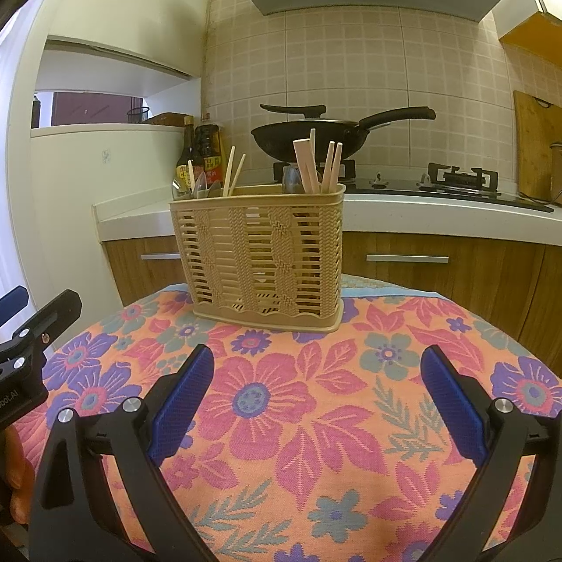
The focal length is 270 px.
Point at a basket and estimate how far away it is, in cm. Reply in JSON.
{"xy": [260, 252], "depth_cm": 25.3}
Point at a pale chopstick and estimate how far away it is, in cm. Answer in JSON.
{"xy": [331, 147], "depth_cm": 19.3}
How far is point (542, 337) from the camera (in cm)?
47.0
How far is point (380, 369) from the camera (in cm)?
22.9
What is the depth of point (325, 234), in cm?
23.9
